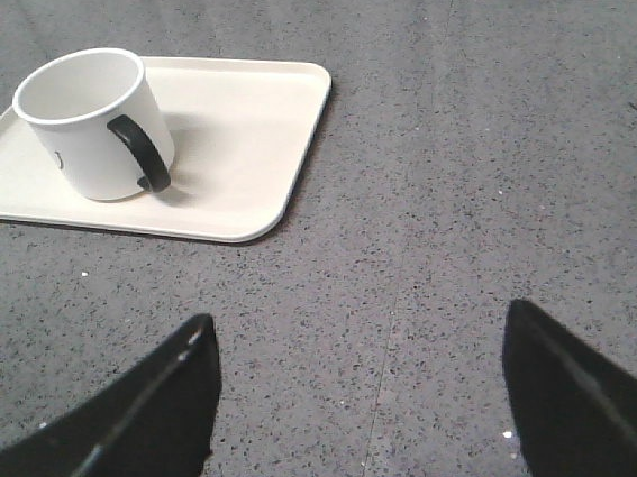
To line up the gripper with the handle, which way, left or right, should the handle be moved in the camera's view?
right
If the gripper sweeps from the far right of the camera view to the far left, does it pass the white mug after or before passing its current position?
after
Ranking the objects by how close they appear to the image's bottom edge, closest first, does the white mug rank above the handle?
no
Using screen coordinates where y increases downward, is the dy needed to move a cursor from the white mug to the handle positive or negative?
positive
